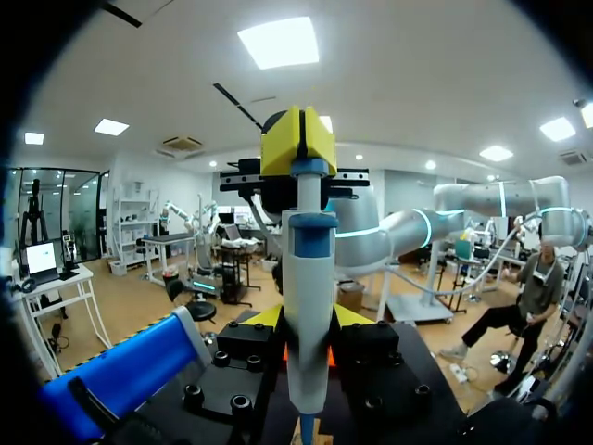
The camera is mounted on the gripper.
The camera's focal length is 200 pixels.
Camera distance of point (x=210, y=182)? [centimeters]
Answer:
604.6
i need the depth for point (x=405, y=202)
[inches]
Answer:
196.1
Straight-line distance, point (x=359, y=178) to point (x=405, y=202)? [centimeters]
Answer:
558.7
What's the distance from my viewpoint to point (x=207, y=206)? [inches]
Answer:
125.2
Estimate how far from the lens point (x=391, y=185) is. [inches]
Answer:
196.8
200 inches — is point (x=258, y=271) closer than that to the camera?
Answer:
Yes.
